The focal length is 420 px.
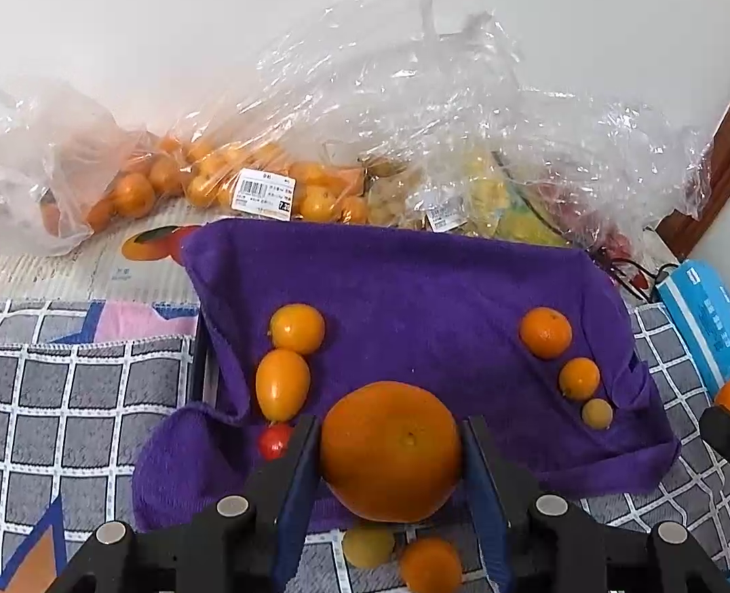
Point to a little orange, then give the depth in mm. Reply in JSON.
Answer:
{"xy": [432, 569], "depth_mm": 174}

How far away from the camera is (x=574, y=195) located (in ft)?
1.157

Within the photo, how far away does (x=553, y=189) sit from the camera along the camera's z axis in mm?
359

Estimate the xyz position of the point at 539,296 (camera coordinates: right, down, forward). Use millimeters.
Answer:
(157, -2, 356)

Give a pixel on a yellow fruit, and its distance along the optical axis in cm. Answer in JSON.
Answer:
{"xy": [369, 547], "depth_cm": 18.0}

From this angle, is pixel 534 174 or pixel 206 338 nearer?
pixel 206 338

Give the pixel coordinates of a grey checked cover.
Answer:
[25, 393]

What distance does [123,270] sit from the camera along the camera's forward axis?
0.289 metres

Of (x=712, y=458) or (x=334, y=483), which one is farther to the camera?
(x=712, y=458)

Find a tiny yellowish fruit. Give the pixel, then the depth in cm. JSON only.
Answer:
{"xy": [596, 413], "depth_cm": 25.9}

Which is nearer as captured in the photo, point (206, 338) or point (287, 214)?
point (206, 338)

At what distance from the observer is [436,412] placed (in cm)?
10.9

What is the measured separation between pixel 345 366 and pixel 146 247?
0.192 m

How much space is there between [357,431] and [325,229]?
0.227m

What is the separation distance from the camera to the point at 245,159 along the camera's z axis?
0.337 metres

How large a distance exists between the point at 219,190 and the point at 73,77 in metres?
0.216

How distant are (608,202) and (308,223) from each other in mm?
276

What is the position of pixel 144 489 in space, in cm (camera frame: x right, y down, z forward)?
(-11.0, 9.2, 16.8)

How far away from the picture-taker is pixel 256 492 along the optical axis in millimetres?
80

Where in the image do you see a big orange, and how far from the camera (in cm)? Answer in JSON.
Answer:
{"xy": [391, 450], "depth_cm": 9.9}

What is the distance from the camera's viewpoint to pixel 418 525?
208 millimetres

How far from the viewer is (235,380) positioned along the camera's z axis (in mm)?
233

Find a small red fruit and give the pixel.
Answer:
[274, 442]
